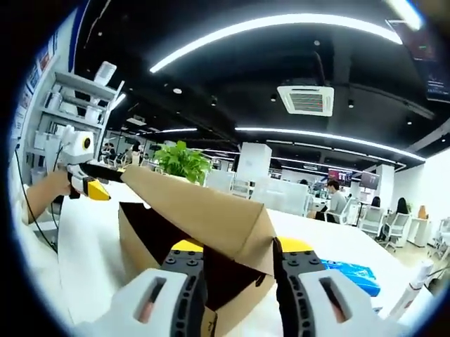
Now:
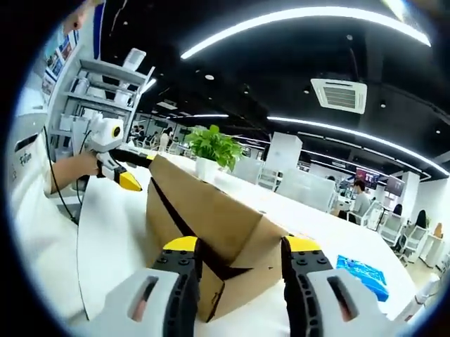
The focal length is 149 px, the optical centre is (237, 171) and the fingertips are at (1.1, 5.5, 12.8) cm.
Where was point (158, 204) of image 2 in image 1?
[129, 231]
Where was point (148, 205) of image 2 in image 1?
[121, 232]
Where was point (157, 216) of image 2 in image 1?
[130, 244]
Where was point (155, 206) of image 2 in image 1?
[127, 233]
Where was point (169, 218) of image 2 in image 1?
[140, 246]
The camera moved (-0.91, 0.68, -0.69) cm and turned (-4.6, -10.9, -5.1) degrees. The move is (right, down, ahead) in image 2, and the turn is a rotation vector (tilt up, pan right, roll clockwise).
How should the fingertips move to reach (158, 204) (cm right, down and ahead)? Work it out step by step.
In image 1: (129, 231)
Lens distortion: too large to triangulate
Estimated depth ≈ 21.9 cm
Right of the camera ≈ -13.2 cm
Down from the camera ≈ 5.6 cm
Offset = (right, down, depth) - fingertips = (-13.2, 5.6, 21.9) - (1.1, 5.5, 12.8) = (-14.3, 0.1, 9.1) cm
Would closing now pinch that exact spot? no
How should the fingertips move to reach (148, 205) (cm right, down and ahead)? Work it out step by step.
In image 1: (121, 232)
Lens distortion: too large to triangulate
Estimated depth ≈ 27.5 cm
Right of the camera ≈ -19.3 cm
Down from the camera ≈ 7.5 cm
Offset = (right, down, depth) - fingertips = (-19.3, 7.5, 27.5) - (1.1, 5.5, 12.8) = (-20.4, 2.0, 14.7) cm
Would closing now pinch that exact spot? no
